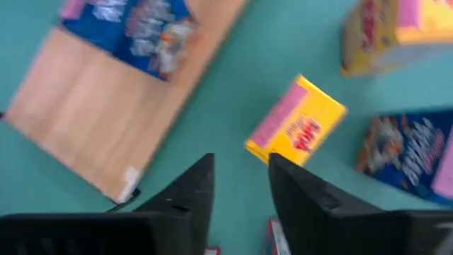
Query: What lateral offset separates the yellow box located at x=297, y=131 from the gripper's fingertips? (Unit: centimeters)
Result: 4.5 centimeters to the right.
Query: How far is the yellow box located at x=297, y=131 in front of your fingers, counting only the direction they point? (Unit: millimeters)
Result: 70 millimeters.
